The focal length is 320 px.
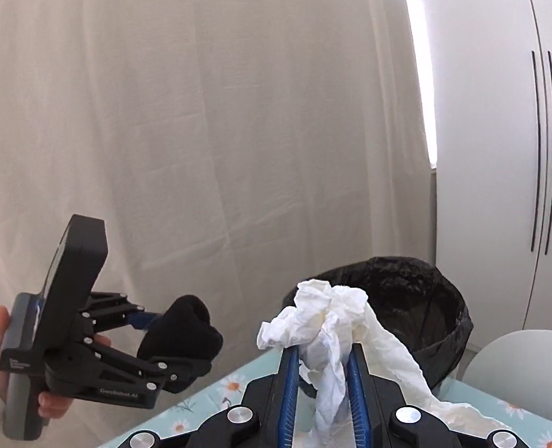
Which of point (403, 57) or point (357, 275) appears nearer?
point (357, 275)

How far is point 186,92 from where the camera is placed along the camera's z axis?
0.654 meters

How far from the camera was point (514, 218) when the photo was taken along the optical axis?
1.017m

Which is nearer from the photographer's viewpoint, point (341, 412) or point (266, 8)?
point (341, 412)

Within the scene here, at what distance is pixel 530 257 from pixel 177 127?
4.255ft

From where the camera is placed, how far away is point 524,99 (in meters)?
0.854

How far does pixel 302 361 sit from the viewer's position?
0.112 meters

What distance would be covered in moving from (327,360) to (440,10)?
4.792 feet

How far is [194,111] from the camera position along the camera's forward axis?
67.4 cm

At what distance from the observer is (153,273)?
66.5cm

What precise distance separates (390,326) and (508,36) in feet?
3.776

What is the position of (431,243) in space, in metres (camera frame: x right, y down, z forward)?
(0.716, 0.073, 1.373)

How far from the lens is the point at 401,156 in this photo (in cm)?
113.0

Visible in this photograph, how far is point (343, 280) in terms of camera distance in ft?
1.620

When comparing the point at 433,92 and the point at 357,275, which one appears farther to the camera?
the point at 433,92

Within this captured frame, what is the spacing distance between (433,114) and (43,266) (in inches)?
56.07

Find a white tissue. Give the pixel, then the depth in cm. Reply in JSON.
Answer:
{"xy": [339, 371], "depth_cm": 10.3}

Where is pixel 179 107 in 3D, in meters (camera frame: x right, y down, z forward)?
(-0.213, -0.258, 0.651)
